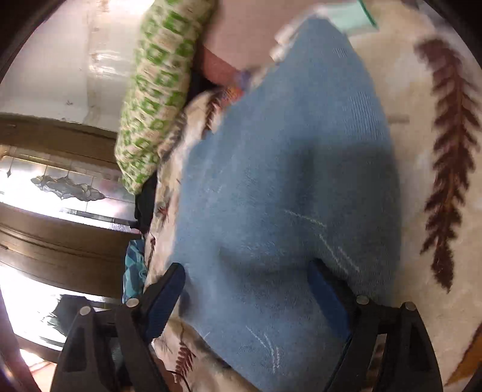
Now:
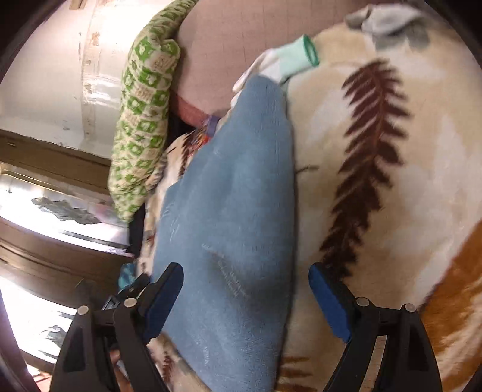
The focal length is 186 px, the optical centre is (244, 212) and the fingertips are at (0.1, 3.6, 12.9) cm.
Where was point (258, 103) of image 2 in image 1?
[326, 44]
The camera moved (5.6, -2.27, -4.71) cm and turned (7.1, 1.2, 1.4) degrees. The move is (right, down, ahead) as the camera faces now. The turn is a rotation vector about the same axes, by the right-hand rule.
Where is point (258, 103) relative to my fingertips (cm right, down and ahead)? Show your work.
In image 1: (326, 44)
Lens distortion: too large to triangulate
Depth ≈ 17.1 cm
Right of the camera ≈ 1.5 cm
Down from the camera ≈ -11.6 cm
From the fingertips = (right, down, depth) - fingertips = (1.5, -11.6, 17.1) - (0.1, 3.6, 12.9) = (1.4, -15.2, 4.2) cm
Between the fingers? no
